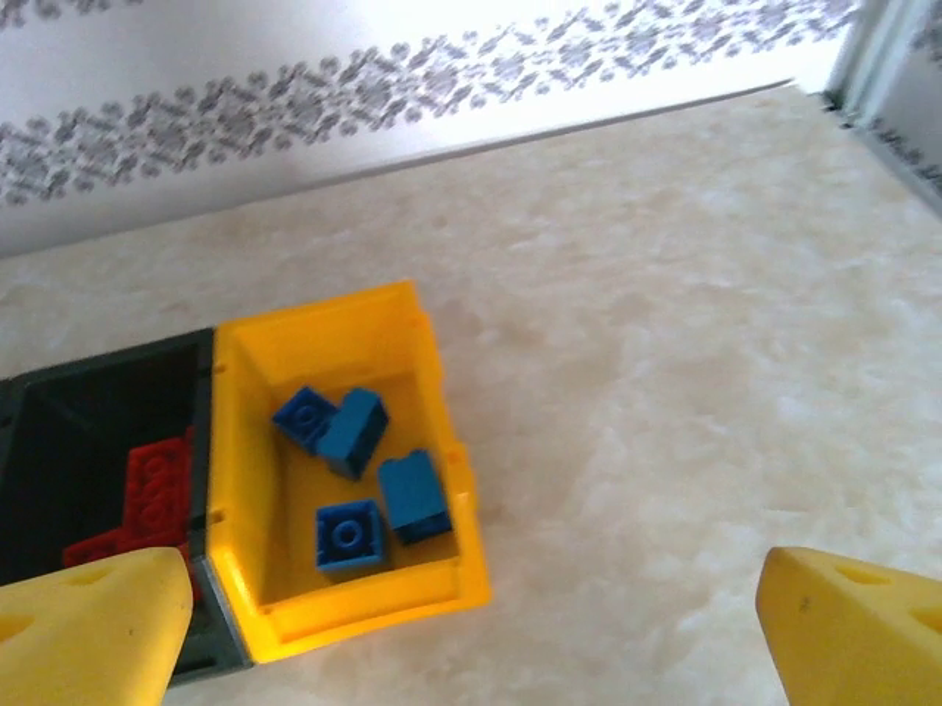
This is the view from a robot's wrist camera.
what's the forward distance to the yellow bin at (x=243, y=486) from the fingertips along the gripper's axis
A rough figure will do. Spell it out. seventeen centimetres
The yellow bin at (x=243, y=486): left or right of the hand? left
